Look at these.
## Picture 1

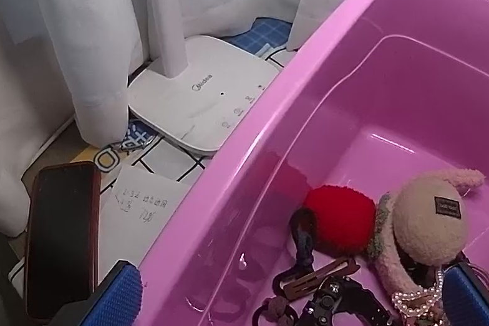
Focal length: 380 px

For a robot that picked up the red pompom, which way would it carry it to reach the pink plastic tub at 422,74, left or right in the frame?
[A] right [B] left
A
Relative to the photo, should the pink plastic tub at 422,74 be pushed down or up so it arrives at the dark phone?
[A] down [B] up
A
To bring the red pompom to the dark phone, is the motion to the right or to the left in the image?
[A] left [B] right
A
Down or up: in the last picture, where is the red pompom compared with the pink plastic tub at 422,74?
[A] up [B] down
B
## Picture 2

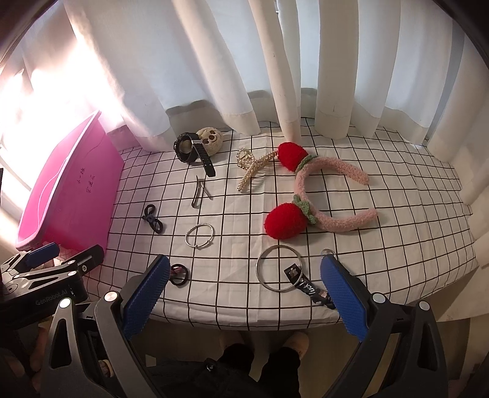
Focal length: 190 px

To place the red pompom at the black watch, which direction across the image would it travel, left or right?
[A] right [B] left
B
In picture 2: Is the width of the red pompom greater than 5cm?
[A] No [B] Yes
B
